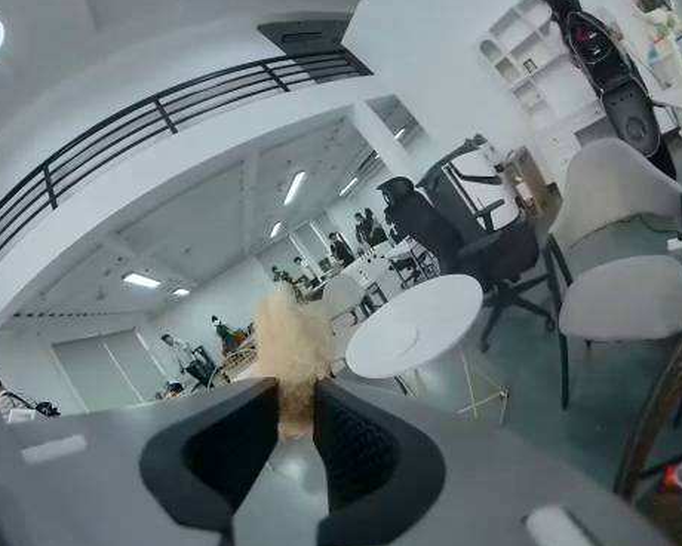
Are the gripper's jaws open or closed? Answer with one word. Open
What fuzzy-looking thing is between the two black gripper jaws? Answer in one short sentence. A tan, fluffy object is between the jaws.
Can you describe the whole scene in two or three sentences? This is a bright, white-walled room with an upper level behind a dark railing, seen at a tilt past a pair of black gripper jaws. A round white table, a pale armchair and dark office chairs stand on a greenish-grey floor. Several people are in the background under ceiling lights.
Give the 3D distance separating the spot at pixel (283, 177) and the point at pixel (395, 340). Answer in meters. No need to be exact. I get 4.1 meters.
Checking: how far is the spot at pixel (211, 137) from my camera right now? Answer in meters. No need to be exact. Somewhere near 1.8 meters.
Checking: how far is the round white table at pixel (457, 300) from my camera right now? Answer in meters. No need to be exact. Roughly 0.7 meters.
